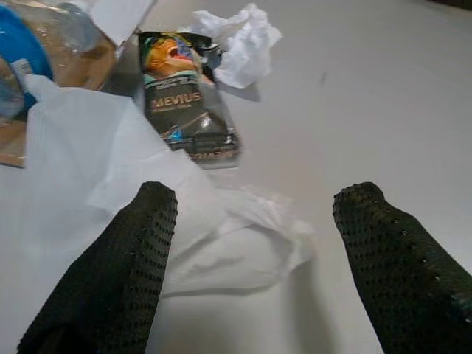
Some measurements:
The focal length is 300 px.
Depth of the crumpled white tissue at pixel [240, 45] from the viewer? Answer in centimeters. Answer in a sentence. The crumpled white tissue at pixel [240, 45] sits about 23.1 cm away.
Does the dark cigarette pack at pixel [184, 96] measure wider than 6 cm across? no
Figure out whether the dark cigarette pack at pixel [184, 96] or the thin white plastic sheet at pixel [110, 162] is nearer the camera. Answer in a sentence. The thin white plastic sheet is the nearer one.
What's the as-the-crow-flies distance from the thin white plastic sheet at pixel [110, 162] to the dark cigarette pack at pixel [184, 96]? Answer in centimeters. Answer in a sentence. I get 6.7 cm.
